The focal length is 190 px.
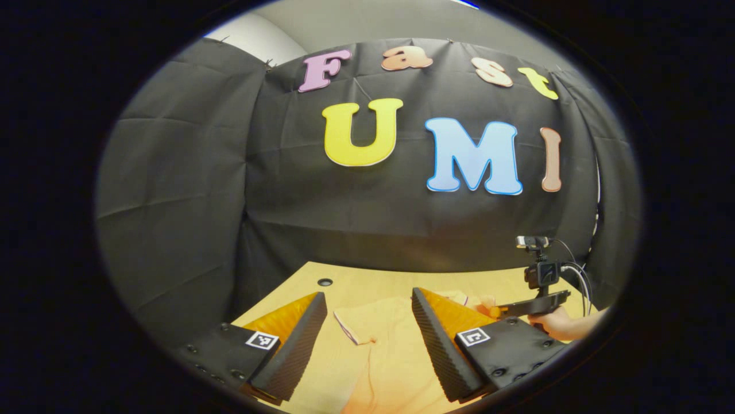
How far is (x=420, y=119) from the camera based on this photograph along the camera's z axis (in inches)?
25.54

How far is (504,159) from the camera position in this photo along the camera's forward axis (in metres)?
0.558

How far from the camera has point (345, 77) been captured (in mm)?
720

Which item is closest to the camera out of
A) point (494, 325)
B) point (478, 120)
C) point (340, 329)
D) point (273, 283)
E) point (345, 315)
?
point (494, 325)

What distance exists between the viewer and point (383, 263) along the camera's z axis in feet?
2.388

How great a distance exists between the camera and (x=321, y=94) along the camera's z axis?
75.1 centimetres

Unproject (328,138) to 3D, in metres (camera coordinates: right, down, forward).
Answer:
(-0.176, -0.369, 0.745)

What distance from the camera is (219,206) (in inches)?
28.59

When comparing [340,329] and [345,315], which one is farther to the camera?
[345,315]

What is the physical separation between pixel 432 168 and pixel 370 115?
1.235 feet

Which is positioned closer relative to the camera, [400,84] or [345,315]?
[345,315]

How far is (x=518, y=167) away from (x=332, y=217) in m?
0.830

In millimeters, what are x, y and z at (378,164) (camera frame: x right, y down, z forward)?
(41, -215, 702)

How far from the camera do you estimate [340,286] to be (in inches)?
23.93

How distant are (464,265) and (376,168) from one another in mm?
585

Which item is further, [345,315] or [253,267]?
[253,267]

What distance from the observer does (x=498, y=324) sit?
61 mm

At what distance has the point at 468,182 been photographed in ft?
2.022

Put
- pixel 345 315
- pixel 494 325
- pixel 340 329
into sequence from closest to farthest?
pixel 494 325 → pixel 340 329 → pixel 345 315

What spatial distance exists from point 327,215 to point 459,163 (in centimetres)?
58.1

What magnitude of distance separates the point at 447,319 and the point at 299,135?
934mm

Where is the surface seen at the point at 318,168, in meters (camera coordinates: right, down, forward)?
(-0.211, -0.213, 0.757)

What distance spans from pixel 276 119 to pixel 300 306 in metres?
1.070
